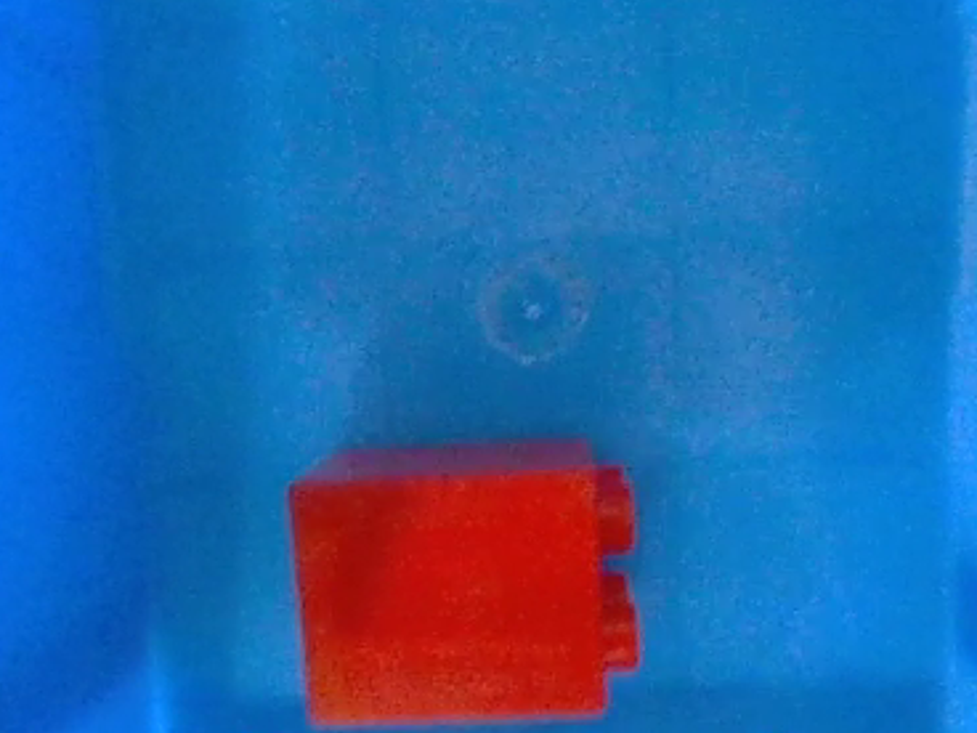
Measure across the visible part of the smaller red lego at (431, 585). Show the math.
True span: about 4.4 cm
Edge pixels: (295, 590), (627, 578)
Span in pixels = sqrt((627 - 295)^2 + (590 - 578)^2) = 332 px
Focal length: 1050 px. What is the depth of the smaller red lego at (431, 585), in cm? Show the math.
Depth = focal length * true span / span in pixels = 1050 * 4.4 / 332 = 13.9 cm
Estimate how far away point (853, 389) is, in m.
0.155
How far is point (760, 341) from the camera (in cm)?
15.5
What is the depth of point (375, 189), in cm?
15.5
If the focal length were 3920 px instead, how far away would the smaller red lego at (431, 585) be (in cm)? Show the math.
Depth = focal length * true span / span in pixels = 3920 * 4.4 / 332 = 52.0 cm
